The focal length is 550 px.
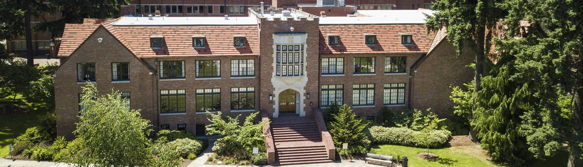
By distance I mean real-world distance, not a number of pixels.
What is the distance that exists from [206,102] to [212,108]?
0.76 metres

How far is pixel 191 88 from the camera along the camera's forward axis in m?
43.0

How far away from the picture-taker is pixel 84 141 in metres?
29.1

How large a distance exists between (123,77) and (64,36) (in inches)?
219

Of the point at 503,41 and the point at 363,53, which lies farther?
the point at 363,53

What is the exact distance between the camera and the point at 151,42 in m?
42.0

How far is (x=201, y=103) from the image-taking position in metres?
43.6

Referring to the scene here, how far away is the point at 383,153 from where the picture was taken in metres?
40.2

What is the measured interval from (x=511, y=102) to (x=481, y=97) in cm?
246

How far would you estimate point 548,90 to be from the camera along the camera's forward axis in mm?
33406

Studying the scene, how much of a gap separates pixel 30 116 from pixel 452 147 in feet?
117

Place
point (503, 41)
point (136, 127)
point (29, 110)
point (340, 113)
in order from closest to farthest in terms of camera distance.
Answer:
point (136, 127) < point (503, 41) < point (340, 113) < point (29, 110)

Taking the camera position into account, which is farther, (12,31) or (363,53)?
(12,31)

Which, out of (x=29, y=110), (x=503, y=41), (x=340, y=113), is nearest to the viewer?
(x=503, y=41)

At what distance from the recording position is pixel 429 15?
41344 millimetres

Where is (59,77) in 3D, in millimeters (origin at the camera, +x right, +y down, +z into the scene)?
(-16856, -437, 40125)

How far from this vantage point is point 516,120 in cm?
3753

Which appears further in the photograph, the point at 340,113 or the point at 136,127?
the point at 340,113

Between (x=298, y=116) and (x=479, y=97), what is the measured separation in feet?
46.0

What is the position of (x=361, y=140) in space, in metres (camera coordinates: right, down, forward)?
(5.16, 4.21, 40.91)

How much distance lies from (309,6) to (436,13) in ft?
98.9

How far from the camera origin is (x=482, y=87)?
38812 mm

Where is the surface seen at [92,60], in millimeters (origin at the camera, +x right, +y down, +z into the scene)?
(-14441, -1680, 40156)
